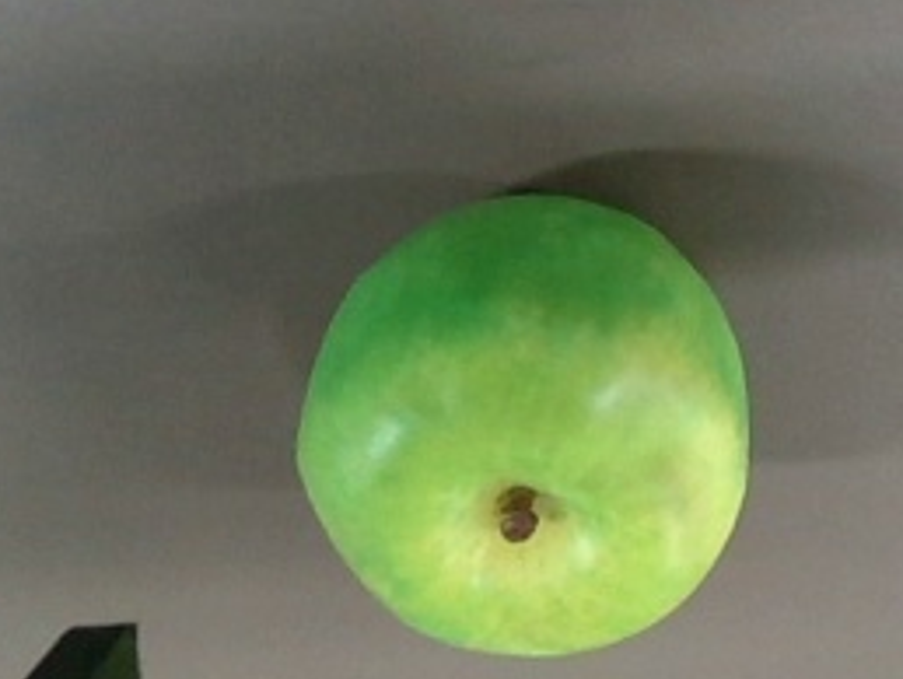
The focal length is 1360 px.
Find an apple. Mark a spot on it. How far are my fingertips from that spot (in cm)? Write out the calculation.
Where the fingertips would meet: pixel (541, 645), depth: about 16.4 cm
Apple: pixel (523, 425), depth: about 22.3 cm
Ahead = object depth - fingertip depth = 22.3 - 16.4 = 5.9 cm
Right of the fingertips: about -0.7 cm
Down from the fingertips: about -1.5 cm
Distance = sqrt(ahead^2 + right^2 + down^2) = sqrt(5.9^2 + (-0.7)^2 + (-1.5)^2) = 6.1 cm
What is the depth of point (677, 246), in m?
0.278
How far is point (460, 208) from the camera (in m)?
0.276
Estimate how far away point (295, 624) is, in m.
0.336
